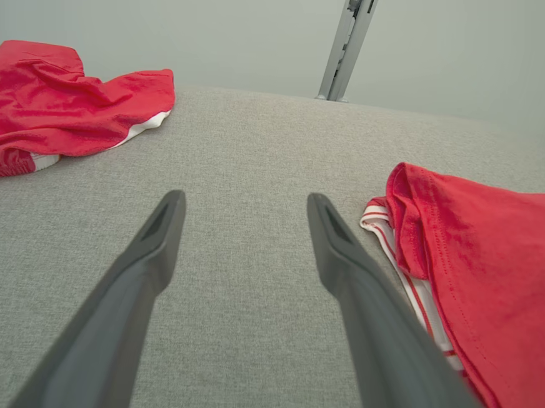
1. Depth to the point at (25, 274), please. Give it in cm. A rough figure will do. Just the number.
19
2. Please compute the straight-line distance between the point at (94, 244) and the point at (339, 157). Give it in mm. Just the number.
266
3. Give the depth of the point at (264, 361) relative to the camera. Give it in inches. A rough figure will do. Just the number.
8
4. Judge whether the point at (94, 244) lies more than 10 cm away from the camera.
yes
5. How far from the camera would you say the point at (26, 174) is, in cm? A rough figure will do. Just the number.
25
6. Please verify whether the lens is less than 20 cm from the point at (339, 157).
no
